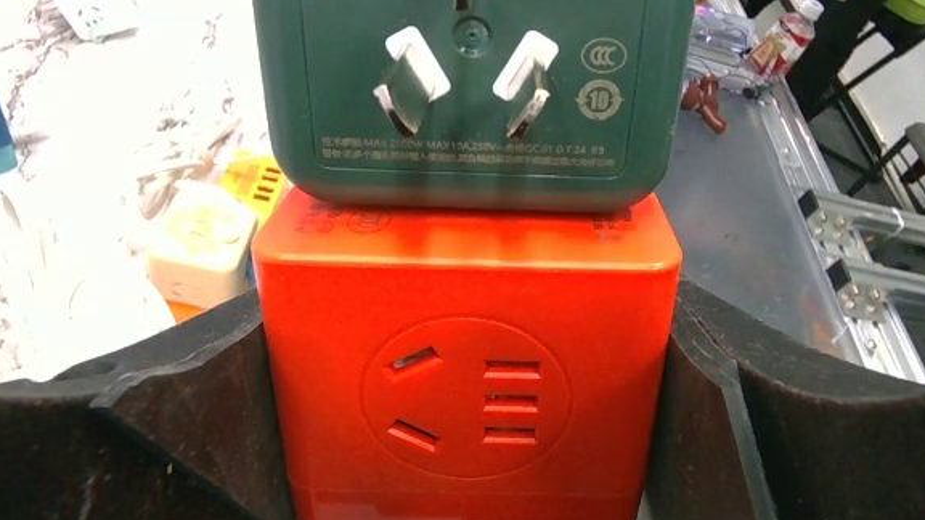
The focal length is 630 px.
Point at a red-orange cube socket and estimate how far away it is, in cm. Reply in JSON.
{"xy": [468, 358], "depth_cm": 8.7}
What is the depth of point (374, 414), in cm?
4.7
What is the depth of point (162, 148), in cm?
48.1
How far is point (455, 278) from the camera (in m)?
0.083
